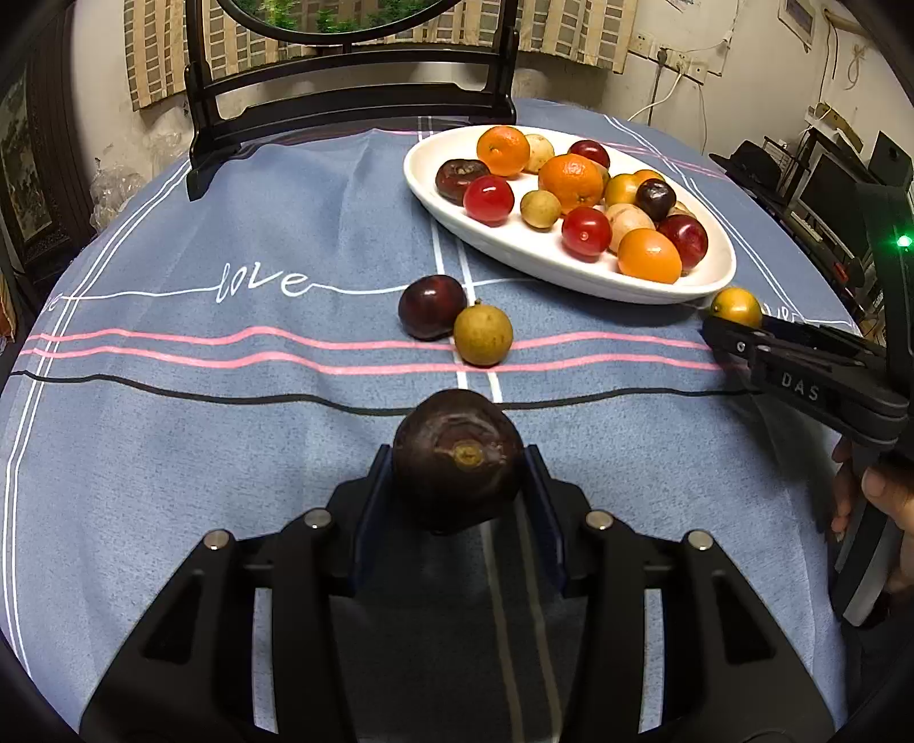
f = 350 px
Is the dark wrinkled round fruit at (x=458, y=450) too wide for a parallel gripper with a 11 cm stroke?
No
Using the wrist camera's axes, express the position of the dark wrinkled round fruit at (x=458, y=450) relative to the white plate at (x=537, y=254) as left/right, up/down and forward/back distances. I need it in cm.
3.6 cm to the left, 7.5 cm down, 4.5 cm back
